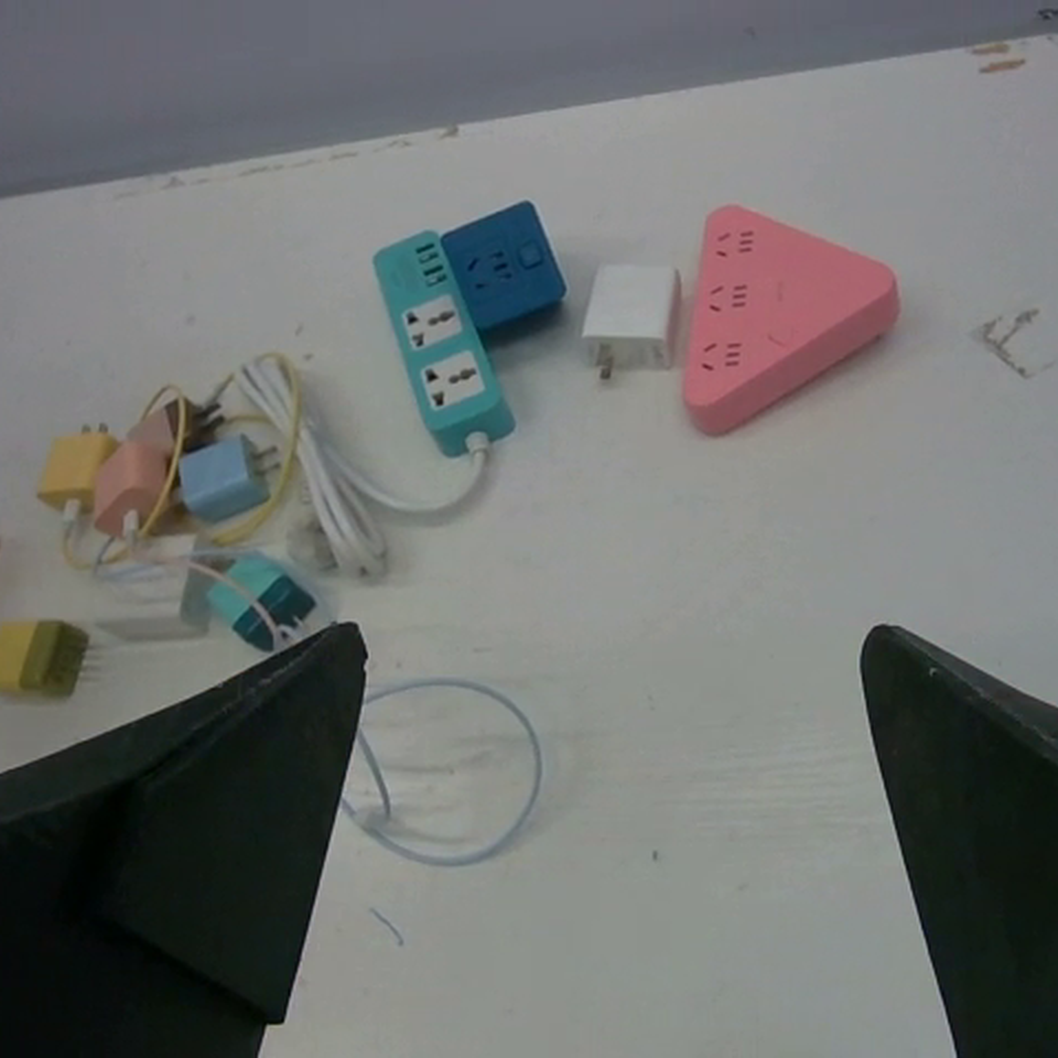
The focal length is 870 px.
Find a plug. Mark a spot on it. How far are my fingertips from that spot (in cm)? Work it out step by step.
Where the fingertips would meet: at (611, 647), depth: about 14.9 cm
Plug: at (221, 474), depth: about 51.8 cm
Ahead = object depth - fingertip depth = 51.8 - 14.9 = 36.9 cm
Right of the fingertips: about -23.8 cm
Down from the fingertips: about -5.9 cm
Straight-line distance = sqrt(ahead^2 + right^2 + down^2) = sqrt(36.9^2 + (-23.8)^2 + (-5.9)^2) = 44.3 cm
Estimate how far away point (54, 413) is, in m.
0.599
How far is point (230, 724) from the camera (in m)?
0.101
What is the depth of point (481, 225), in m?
0.500
